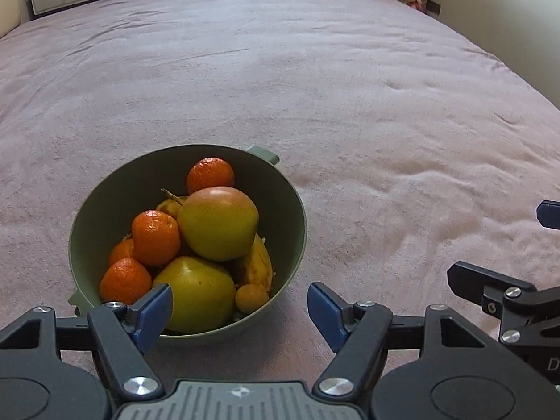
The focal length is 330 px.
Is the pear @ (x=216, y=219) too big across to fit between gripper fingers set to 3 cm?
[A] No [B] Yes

B

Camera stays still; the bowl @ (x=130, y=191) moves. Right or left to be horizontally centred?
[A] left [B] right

B

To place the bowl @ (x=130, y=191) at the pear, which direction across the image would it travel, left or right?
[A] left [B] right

B

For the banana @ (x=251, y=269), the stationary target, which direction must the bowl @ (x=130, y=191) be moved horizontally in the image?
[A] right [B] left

A

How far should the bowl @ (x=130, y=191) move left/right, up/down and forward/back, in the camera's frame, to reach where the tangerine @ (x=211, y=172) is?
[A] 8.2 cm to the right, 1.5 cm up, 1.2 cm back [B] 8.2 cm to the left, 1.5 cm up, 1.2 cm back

A

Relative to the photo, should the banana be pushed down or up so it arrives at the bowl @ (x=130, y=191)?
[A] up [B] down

A

